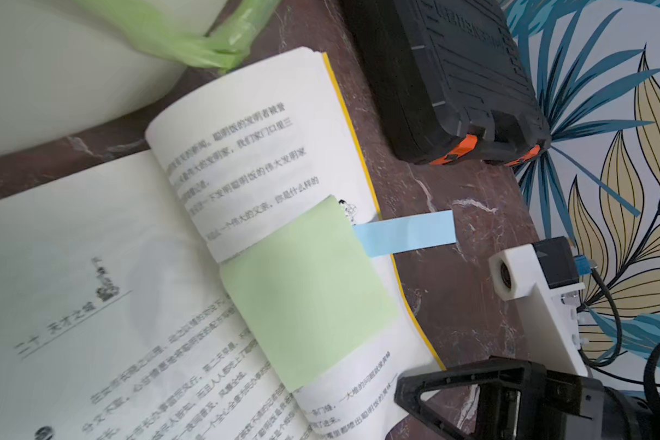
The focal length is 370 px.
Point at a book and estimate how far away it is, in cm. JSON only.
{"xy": [51, 310], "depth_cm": 16.6}
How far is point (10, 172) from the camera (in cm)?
18.6
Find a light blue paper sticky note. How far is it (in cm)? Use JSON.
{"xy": [422, 230], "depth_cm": 21.2}
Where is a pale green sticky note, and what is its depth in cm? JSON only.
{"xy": [302, 283], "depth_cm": 19.8}
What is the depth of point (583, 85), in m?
0.639
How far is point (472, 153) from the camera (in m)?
0.464
